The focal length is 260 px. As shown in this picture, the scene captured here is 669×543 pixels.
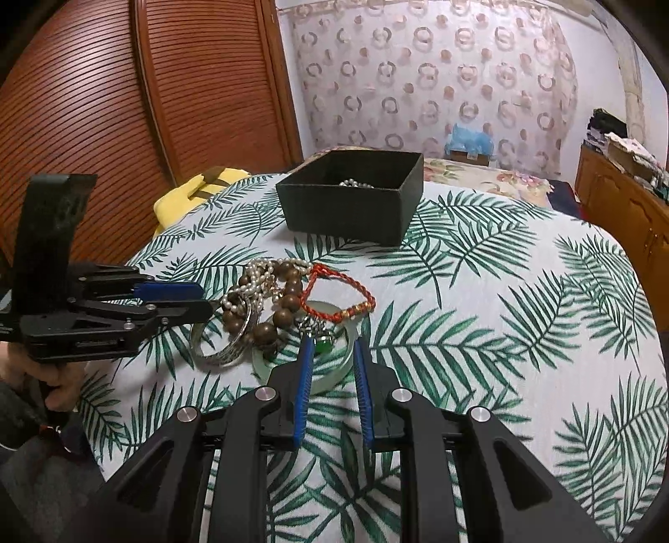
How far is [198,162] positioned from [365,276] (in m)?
0.966

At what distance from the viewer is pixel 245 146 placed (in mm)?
1038

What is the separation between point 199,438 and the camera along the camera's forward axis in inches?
2.20

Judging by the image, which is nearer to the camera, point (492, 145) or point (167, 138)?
point (167, 138)

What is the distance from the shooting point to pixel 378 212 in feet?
0.700

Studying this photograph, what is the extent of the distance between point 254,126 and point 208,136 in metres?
0.292

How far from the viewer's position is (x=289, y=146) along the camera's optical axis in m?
1.335

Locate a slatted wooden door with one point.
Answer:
(126, 105)

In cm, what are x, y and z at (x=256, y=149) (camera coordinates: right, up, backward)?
(-37.7, 64.9, -110.7)

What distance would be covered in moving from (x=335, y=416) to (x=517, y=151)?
218.0 cm

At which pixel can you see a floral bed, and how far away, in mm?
[473, 171], 1060 mm

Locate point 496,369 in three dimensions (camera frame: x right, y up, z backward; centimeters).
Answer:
(10.1, -5.4, -13.0)

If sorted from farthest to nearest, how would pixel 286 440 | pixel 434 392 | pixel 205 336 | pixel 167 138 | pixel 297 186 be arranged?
1. pixel 167 138
2. pixel 297 186
3. pixel 205 336
4. pixel 434 392
5. pixel 286 440

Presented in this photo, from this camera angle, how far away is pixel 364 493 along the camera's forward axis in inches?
3.71

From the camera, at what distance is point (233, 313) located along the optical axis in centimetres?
18.3

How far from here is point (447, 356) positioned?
14.5cm

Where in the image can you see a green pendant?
(323,345)

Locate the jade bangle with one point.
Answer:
(335,370)

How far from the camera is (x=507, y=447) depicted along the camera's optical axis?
0.049 m

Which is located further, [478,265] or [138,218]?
[138,218]

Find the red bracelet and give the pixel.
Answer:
(339, 295)

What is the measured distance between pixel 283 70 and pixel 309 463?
92.84 inches
